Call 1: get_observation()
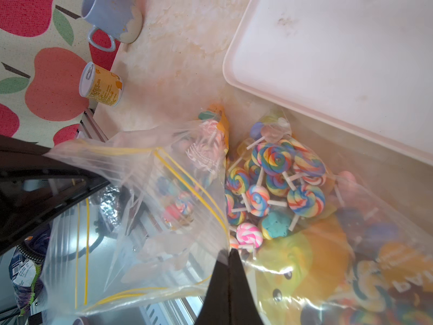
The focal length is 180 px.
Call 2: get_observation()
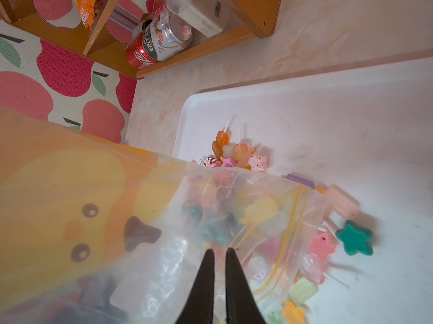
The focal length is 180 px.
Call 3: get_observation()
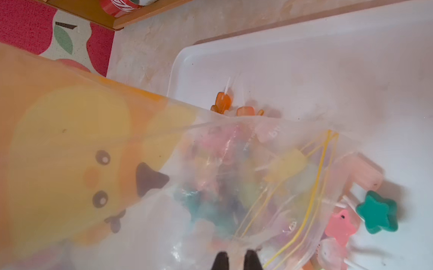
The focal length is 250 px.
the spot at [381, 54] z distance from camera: 0.169 metres.
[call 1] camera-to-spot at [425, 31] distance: 0.139 metres.
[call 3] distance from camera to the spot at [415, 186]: 0.147 metres.
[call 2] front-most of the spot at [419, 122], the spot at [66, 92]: The spot at [419, 122].
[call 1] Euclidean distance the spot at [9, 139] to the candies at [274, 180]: 0.175 metres.
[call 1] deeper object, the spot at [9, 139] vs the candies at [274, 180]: The candies at [274, 180].
